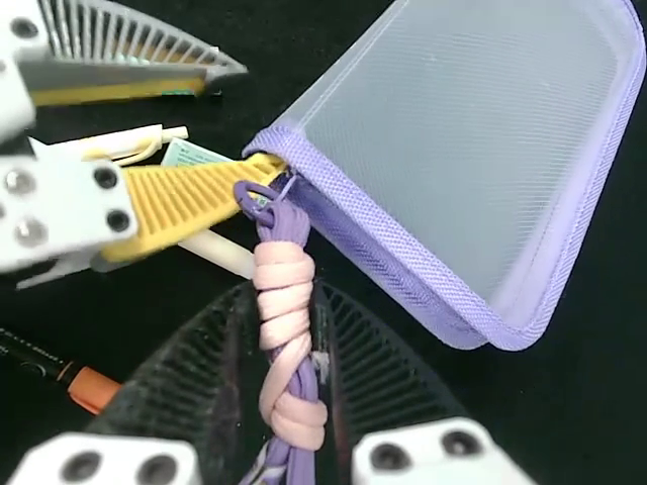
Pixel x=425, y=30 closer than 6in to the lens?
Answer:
nope
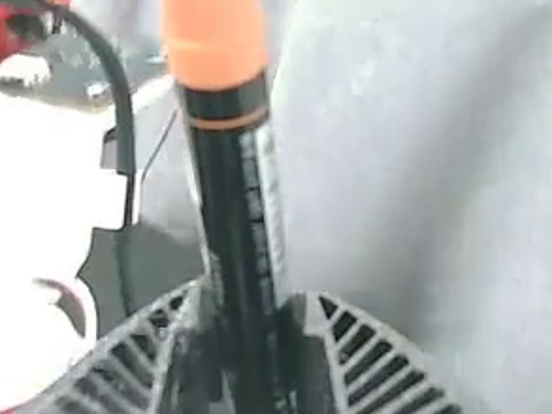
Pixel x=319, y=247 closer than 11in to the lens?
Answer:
nope
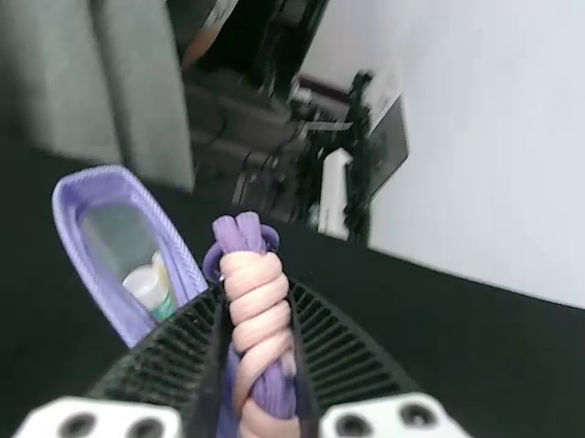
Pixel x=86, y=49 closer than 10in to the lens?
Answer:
nope
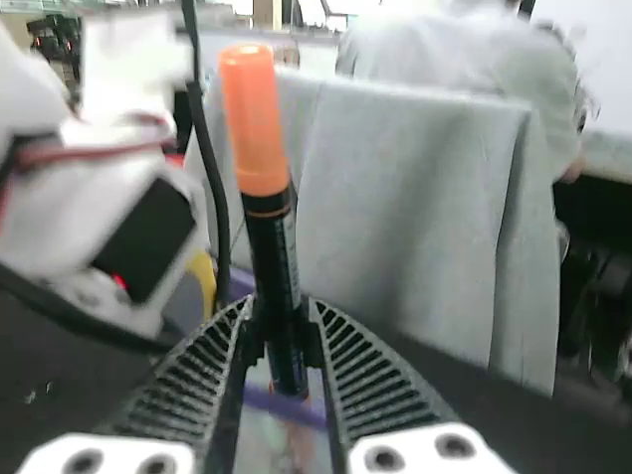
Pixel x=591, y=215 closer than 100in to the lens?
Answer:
yep
